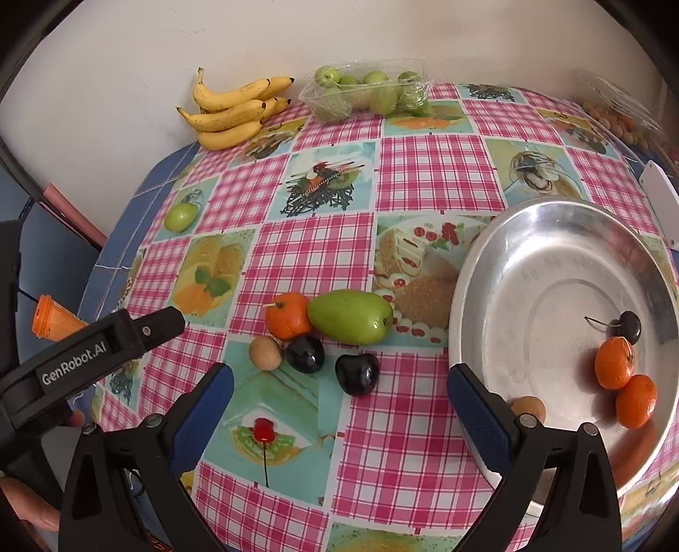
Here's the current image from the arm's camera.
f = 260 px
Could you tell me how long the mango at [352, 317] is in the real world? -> 5.6 cm
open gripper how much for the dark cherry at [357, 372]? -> 2.6 cm
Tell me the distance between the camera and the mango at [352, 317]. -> 15.8 cm
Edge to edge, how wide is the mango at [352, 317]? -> 3.4 cm
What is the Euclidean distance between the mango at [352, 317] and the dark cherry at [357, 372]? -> 3.4 cm
